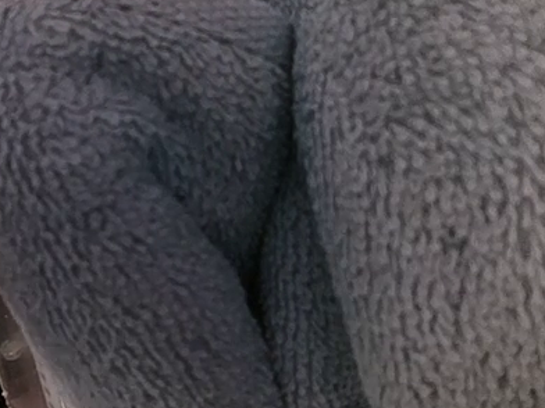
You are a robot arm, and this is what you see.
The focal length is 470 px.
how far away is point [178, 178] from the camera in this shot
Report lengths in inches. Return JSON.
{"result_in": 2.6}
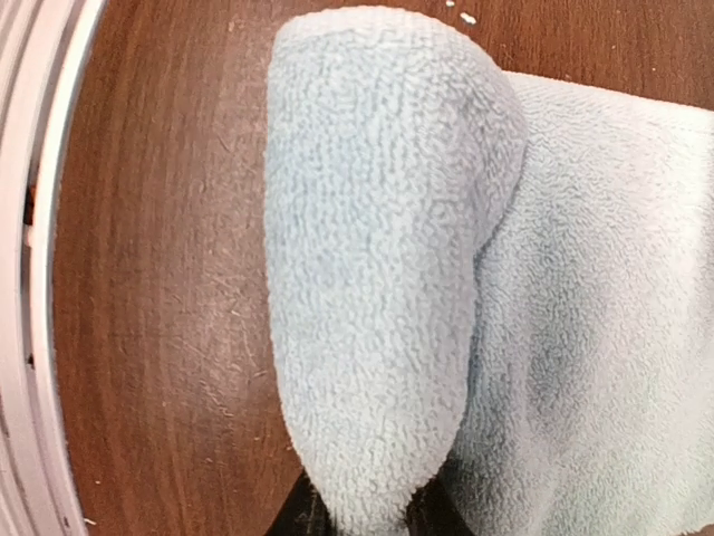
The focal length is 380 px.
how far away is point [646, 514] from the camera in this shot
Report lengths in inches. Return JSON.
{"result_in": 3.9}
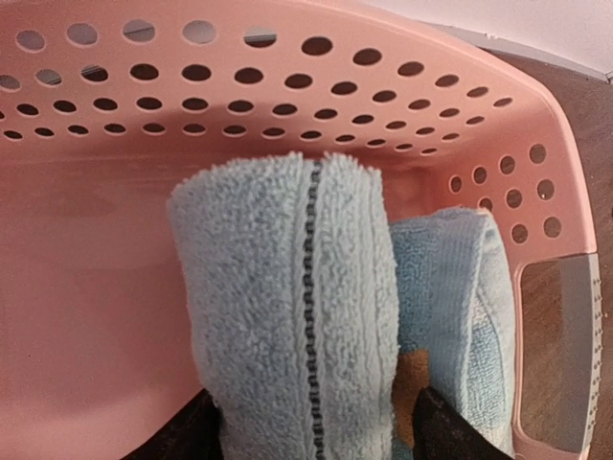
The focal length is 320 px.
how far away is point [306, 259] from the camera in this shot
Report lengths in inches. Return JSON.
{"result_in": 2.5}
